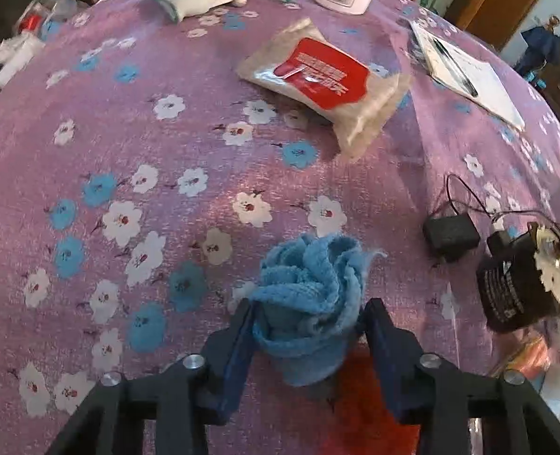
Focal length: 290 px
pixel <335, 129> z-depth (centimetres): 17
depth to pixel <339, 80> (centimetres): 16
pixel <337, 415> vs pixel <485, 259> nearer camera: pixel <337, 415>
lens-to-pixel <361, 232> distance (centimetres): 16
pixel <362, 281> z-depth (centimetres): 11
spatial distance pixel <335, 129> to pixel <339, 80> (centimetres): 3
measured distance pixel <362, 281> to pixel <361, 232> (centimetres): 6
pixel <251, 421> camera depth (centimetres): 10
